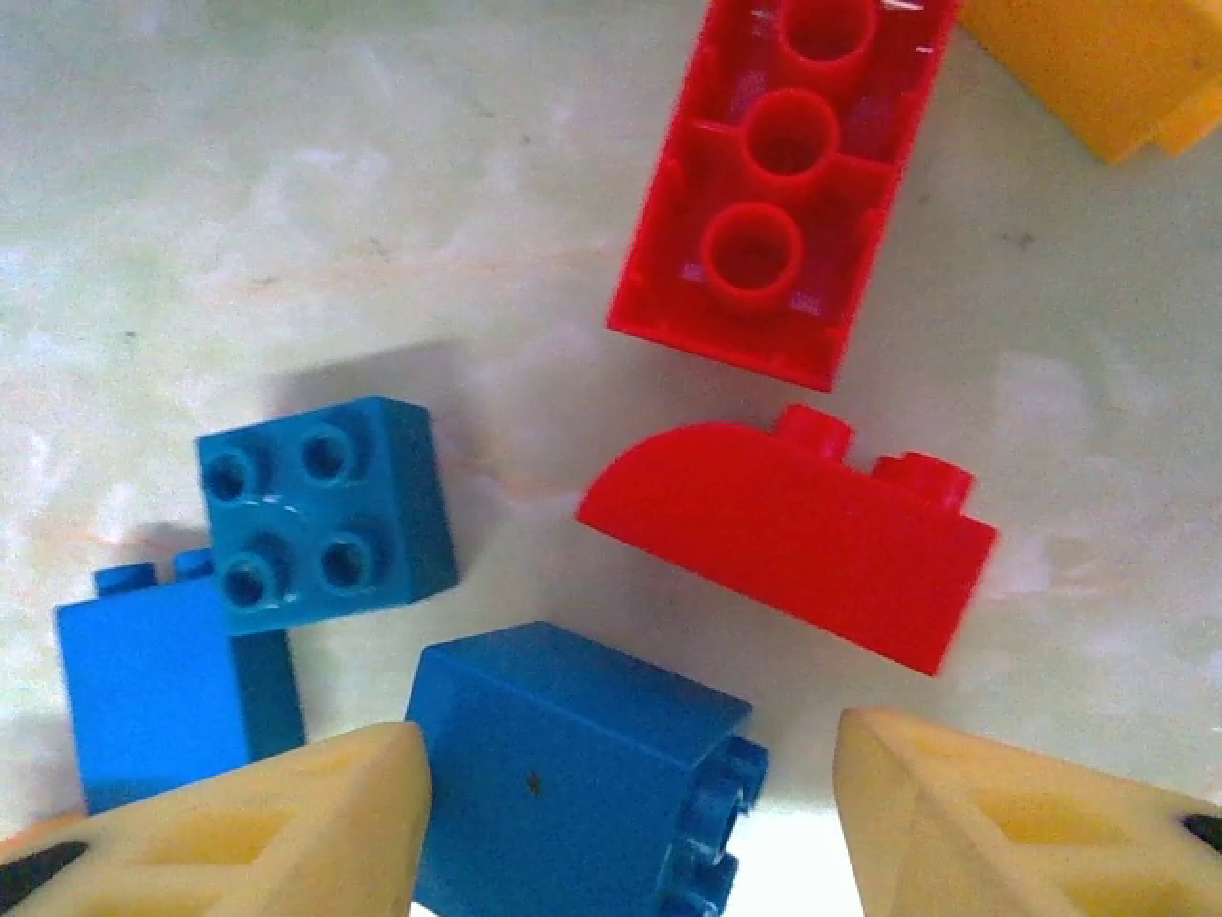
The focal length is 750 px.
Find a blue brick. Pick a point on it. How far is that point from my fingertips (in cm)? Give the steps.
Where the fingertips would meet: at (630, 751), depth ~ 9.3 cm
Blue brick: at (573, 763), depth ~ 8.6 cm
Ahead = object depth - fingertip depth = 8.6 - 9.3 = -0.7 cm
Right of the fingertips ~ -0.7 cm
Down from the fingertips ~ -0.1 cm
Straight-line distance = sqrt(ahead**2 + right**2 + down**2) = sqrt((-0.7)**2 + (-0.7)**2 + (-0.1)**2) = 1.0 cm
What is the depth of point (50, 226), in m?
0.14
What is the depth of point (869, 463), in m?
0.12
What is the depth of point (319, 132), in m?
0.13
